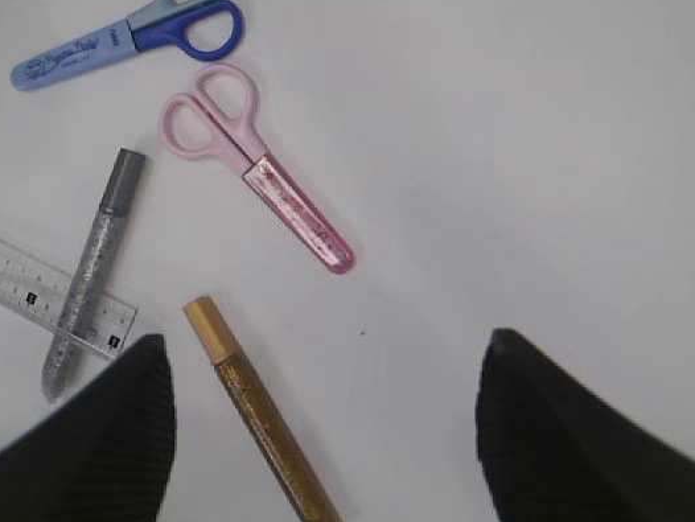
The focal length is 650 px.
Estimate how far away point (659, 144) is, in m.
0.298
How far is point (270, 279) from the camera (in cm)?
32.0
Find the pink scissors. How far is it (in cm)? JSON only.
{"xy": [235, 143], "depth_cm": 32.2}
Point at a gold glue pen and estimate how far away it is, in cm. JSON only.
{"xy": [305, 493], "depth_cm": 30.0}
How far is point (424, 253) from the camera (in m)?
0.310
